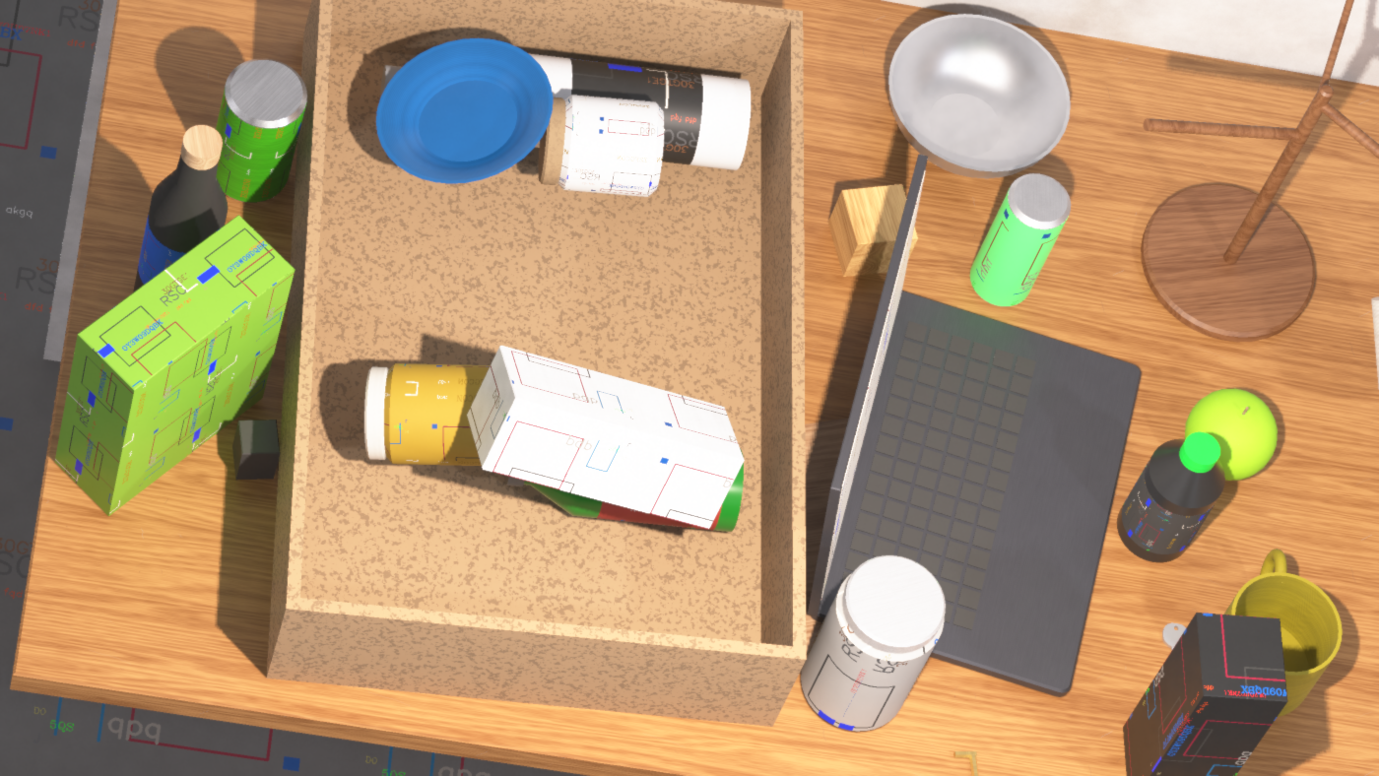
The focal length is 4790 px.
From where this photo was taken, how far away is the jar at pixel (603, 146)?
I'd estimate 386 cm.
From this vantage point, how far off is the laptop at pixel (980, 475)?
Roughly 390 cm from the viewpoint.
How far off is the box at pixel (604, 437) from whoever took this picture?
Somewhere near 365 cm.
Depth of the spot at pixel (261, 667) from the viewer?
I'd estimate 370 cm.
How far is the bowl at pixel (977, 96) from where the picture was taken?
Around 410 cm.
Depth to the spot at pixel (929, 104), please.
The spot at pixel (929, 104) sits about 409 cm away.
Checking: how far is the spot at pixel (40, 195) from my camera right now?
Approximately 485 cm.
distance from the spot at pixel (438, 637) to the bowl at pixel (977, 96)?
They're about 77 cm apart.
